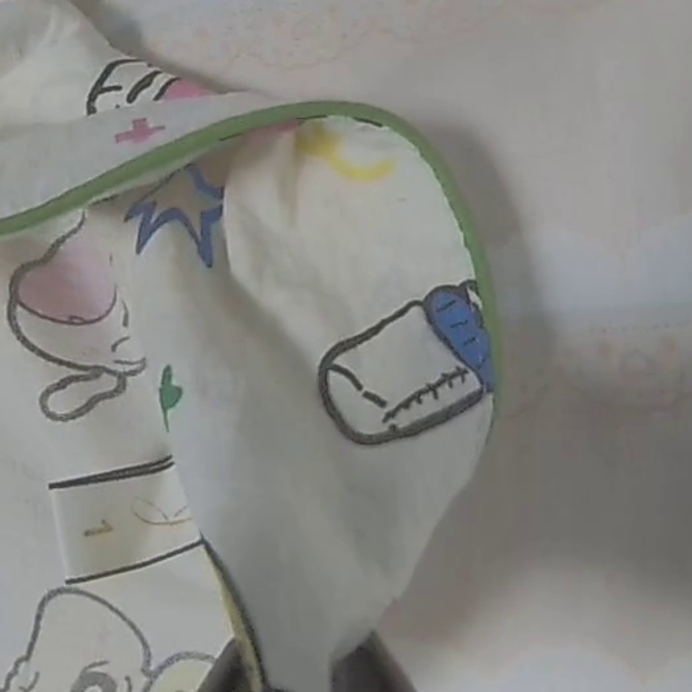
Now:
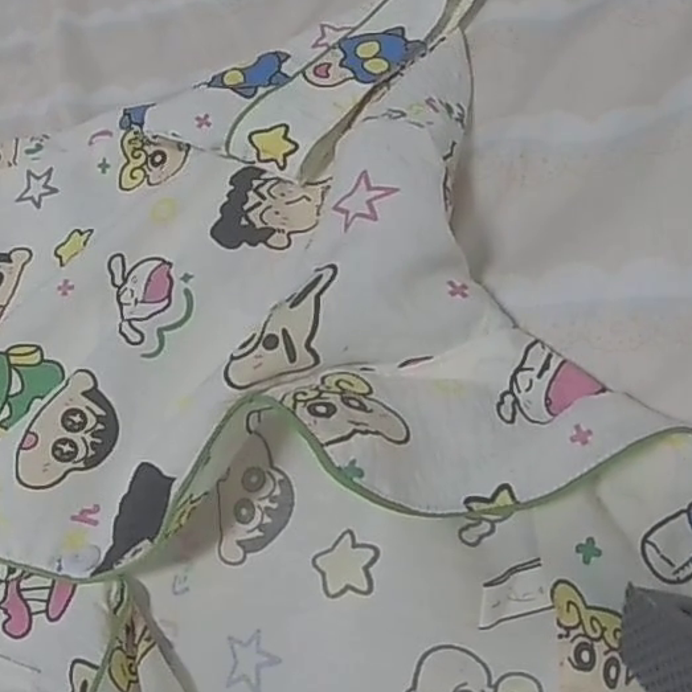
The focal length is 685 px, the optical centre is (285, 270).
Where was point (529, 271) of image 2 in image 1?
out of view
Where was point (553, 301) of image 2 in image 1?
out of view
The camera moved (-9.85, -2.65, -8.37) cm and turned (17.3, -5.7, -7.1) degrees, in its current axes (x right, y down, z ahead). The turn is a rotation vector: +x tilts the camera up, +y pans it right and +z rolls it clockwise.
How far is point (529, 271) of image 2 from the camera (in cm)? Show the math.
In image 1: out of view, so can't triangulate
Depth by eye: about 25.6 cm
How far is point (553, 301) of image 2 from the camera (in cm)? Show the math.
In image 1: out of view, so can't triangulate
Depth by eye: about 24.8 cm
